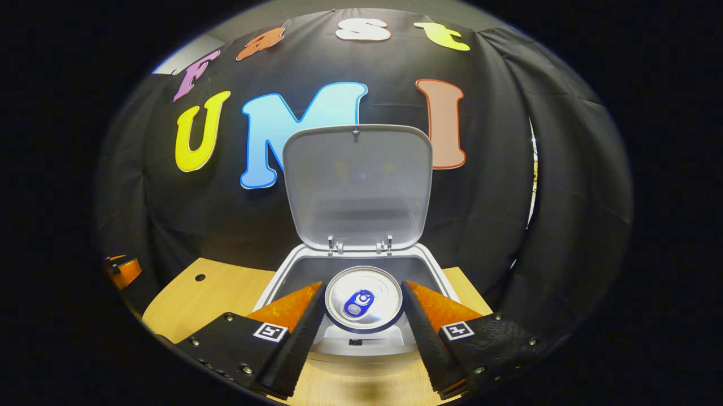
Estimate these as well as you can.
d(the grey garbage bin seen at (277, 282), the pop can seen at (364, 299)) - 128 millimetres
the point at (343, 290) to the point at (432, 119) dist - 478 millimetres
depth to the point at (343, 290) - 128 millimetres
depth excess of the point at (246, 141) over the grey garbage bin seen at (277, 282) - 201 millimetres
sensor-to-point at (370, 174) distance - 220 millimetres
